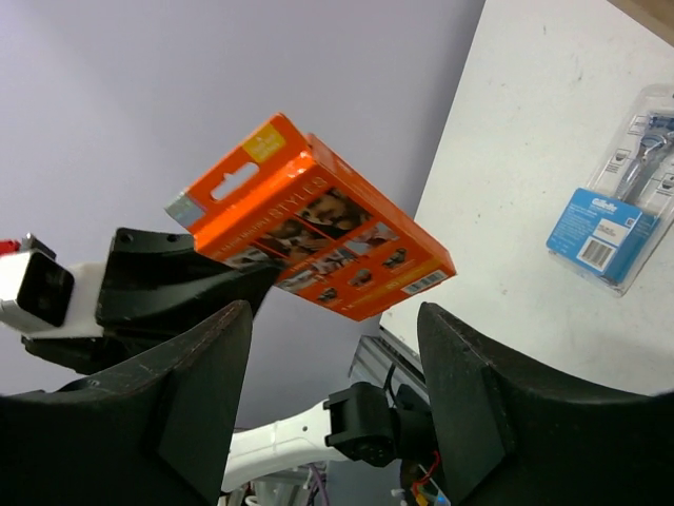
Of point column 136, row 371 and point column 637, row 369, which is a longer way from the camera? point column 637, row 369
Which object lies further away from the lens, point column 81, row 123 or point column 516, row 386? point column 81, row 123
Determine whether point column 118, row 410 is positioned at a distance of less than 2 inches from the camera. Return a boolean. false
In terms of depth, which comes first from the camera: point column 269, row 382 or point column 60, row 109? point column 60, row 109
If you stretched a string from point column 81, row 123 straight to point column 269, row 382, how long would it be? approximately 21 inches
